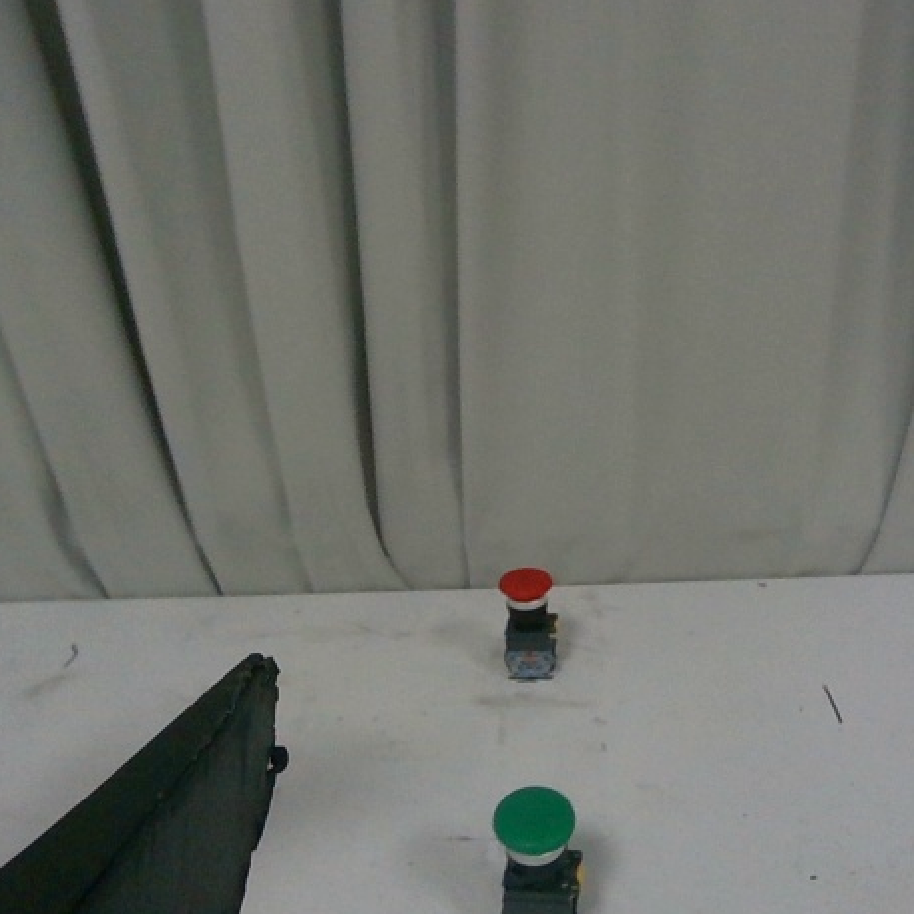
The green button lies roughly 286 mm from the fingertips.
